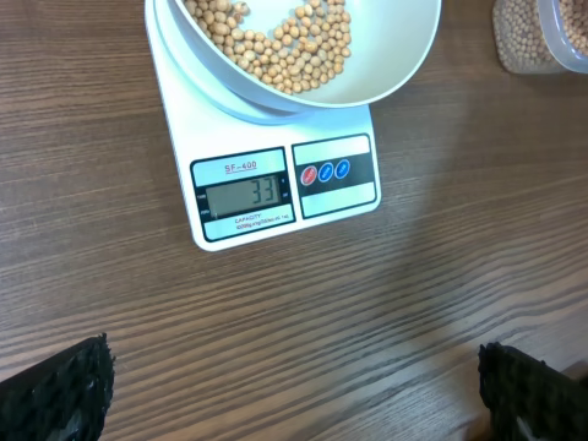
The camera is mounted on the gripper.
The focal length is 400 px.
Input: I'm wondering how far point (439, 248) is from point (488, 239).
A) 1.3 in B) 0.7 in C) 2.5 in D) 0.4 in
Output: C
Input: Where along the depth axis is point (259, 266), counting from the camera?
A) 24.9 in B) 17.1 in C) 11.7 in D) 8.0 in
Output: C
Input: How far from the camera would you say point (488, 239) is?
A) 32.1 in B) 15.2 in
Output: B
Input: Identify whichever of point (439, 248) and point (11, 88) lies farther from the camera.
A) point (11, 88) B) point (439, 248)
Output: B
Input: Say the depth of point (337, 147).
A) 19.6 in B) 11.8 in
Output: B
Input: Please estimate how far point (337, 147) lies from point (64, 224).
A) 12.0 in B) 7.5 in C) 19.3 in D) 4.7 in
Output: B
